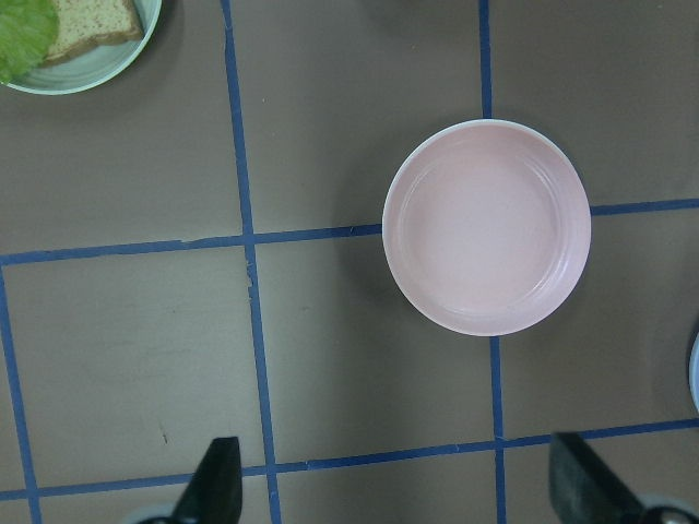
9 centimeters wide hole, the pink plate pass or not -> No
